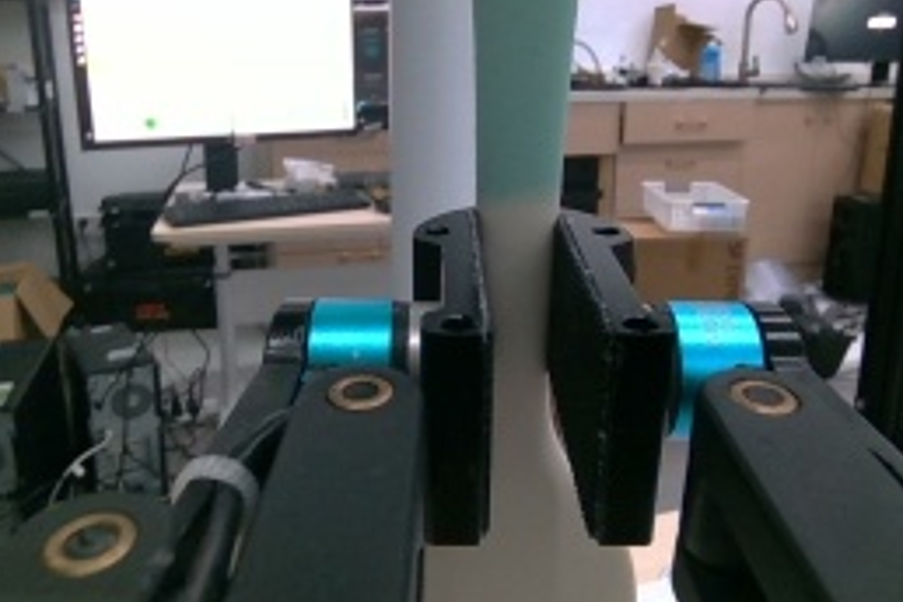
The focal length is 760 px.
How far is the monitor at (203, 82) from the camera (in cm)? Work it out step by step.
True span ≈ 59.2 cm
Edge pixels: (78, 82), (351, 82)
Span in the image = 351 - 78 = 273 px
Distance = focal length * true span / span in the image = 760 * 59.2 / 273 = 164.8 cm
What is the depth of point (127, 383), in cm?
163.1
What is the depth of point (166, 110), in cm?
165.1
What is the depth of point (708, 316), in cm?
8.5
